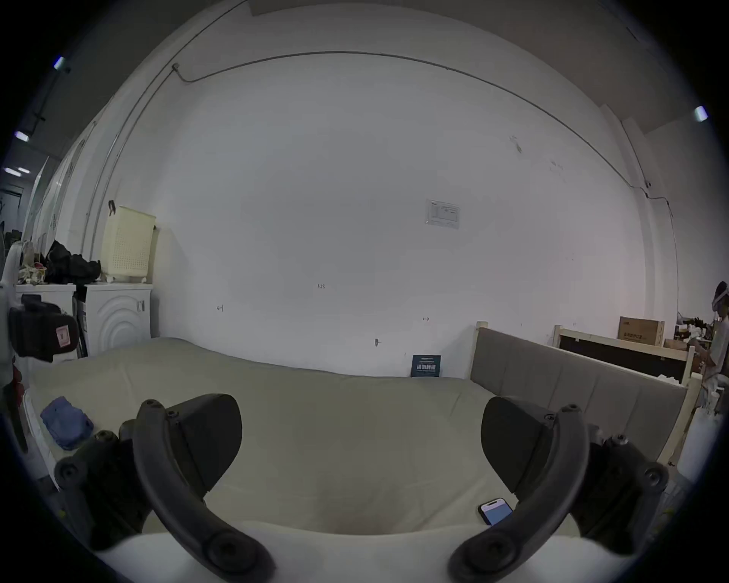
At what distance from the camera does point <340, 204> appear?

The z-distance from the camera to point <340, 204> is 3.9 ft.

how far away is point <368, 113> from the camera in this shot

The distance between the lens and point <368, 113> is 3.9 ft.

Estimate depth: point <499, 182>.

The depth of point <499, 182> is 4.1 ft.

